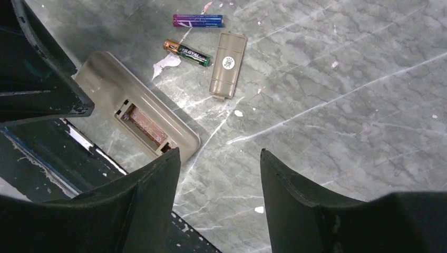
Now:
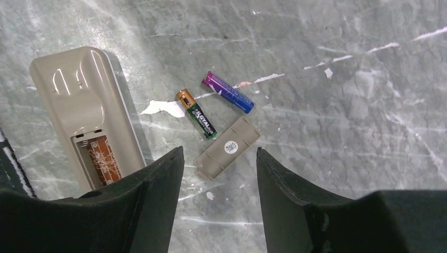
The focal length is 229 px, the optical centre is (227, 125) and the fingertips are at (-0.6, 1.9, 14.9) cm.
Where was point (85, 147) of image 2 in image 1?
[128, 120]
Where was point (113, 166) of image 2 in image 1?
[153, 126]
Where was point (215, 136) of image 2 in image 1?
[211, 61]
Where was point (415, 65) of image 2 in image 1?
out of view
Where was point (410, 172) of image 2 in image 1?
out of view
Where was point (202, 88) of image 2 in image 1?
[180, 31]
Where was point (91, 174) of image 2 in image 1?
[143, 137]
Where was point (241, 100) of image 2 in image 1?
[208, 19]
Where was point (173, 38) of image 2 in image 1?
[139, 9]
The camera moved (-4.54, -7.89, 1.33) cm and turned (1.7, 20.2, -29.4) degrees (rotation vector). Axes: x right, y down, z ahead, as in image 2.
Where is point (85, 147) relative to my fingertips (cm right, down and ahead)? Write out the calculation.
Same point in image 1: (128, 120)
Lens distortion: small
With the camera's turn undone = (128, 120) rotated by (-1.7, -20.2, 29.4) degrees = (33, 43)
Parallax in y = 43 - 147 = -104 px
Pixels from centre = 43 - 125 = -82 px
Depth = (focal length · move down - pixels from centre · move ahead) / parallax = (229 · (-7.89) - (-82) · 1.33) / (-104) = (-1806.81 - (-109.06)) / (-104) = -1697.75 / (-104) = 16.3 cm
Right of the camera = (x - centre x) · depth / focal length = (85 - 227) · 16.3 / 229 = -10.1 cm
Down from the camera = (y - centre y) · depth / focal length = (147 - 125) · 16.3 / 229 = 1.6 cm
Offset = (right, down, depth) - fingertips = (-10.1, 1.6, 16.3) - (-0.6, 1.9, 14.9) = (-9.5, -0.3, 1.4) cm
Would closing now pinch that exact spot? no
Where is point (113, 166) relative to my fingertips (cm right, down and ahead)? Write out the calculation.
Same point in image 1: (153, 126)
Lens distortion: small
With the camera's turn undone = (153, 126) rotated by (-1.7, -20.2, 29.4) degrees = (62, 67)
Parallax in y = 67 - 166 = -99 px
Pixels from centre = 67 - 125 = -58 px
Depth = (focal length · move down - pixels from centre · move ahead) / parallax = (229 · (-7.89) - (-58) · 1.33) / (-99) = (-1806.81 - (-77.14)) / (-99) = -1729.67 / (-99) = 17.5 cm
Right of the camera = (x - centre x) · depth / focal length = (113 - 227) · 17.5 / 229 = -8.7 cm
Down from the camera = (y - centre y) · depth / focal length = (166 - 125) · 17.5 / 229 = 3.1 cm
Offset = (right, down, depth) - fingertips = (-8.7, 3.1, 17.5) - (-0.6, 1.9, 14.9) = (-8.1, 1.2, 2.6) cm
Would closing now pinch that exact spot? no
